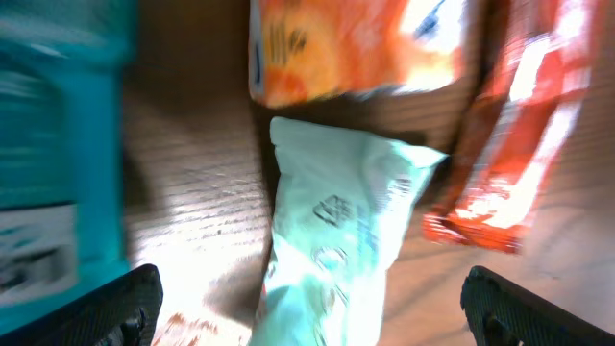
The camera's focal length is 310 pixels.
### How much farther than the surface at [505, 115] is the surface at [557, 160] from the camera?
4.8 cm

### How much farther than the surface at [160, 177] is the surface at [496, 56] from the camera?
2.5 cm

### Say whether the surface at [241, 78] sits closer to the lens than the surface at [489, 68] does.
yes

